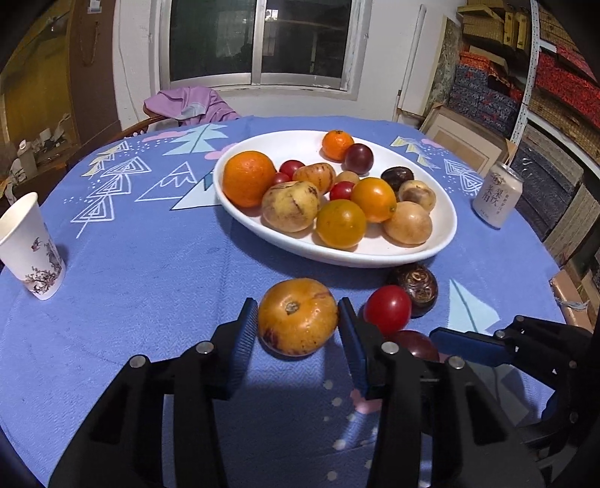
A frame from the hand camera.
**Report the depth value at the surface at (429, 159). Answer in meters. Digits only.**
0.391

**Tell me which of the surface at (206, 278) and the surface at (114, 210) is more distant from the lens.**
surface at (114, 210)

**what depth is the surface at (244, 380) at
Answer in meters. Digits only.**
0.114

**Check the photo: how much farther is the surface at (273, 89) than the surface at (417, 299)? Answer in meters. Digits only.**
0.906

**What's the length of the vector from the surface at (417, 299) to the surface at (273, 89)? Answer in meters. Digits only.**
1.293

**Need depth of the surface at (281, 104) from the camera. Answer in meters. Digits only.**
1.112

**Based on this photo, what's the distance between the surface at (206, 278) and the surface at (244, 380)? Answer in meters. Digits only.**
0.080

